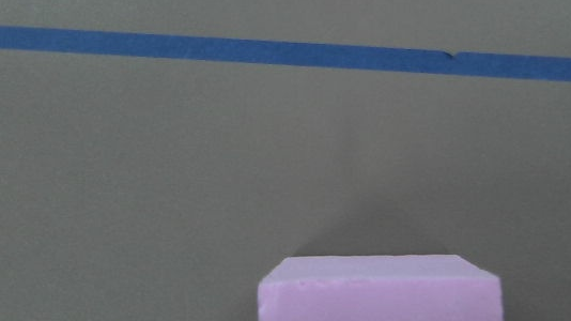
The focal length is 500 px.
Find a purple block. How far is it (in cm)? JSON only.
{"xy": [319, 301], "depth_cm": 12.3}
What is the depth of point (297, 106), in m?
0.201
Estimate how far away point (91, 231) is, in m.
0.191
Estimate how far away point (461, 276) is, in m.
0.127
